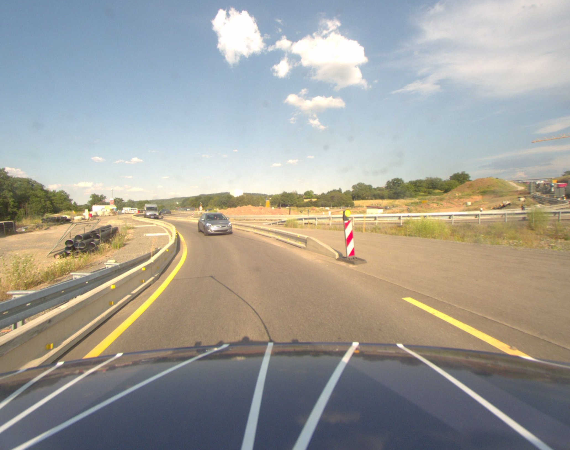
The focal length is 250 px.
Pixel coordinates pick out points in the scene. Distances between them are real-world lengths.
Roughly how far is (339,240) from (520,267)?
22.2 ft

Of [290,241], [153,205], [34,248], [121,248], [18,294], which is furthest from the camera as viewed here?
[153,205]

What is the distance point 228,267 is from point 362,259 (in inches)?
164

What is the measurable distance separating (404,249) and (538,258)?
339 cm

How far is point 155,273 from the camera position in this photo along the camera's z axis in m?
6.34

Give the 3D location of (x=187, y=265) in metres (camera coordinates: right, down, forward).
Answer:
(-3.25, 1.35, 8.19)

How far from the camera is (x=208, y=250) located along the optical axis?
11.2m

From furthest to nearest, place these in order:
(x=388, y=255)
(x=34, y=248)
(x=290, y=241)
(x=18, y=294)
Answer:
(x=34, y=248) → (x=290, y=241) → (x=388, y=255) → (x=18, y=294)

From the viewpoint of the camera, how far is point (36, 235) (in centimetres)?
1951

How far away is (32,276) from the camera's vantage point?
6.22m

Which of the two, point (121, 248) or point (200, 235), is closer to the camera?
point (121, 248)

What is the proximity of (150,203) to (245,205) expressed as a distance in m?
36.7

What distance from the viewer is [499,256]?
7.83 meters

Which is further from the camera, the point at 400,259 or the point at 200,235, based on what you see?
the point at 200,235

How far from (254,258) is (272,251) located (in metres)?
1.31

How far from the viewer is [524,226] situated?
20.4m

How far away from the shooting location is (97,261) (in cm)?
1053

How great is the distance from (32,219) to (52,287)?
34.8 m

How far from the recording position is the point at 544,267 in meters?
6.30

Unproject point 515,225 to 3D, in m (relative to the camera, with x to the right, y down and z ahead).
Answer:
(17.21, 0.05, 19.95)

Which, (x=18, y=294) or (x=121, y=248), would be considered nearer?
(x=18, y=294)

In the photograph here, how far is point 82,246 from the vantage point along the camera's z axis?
11.3 meters

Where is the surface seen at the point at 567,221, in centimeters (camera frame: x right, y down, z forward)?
(2288, -36, 2189)
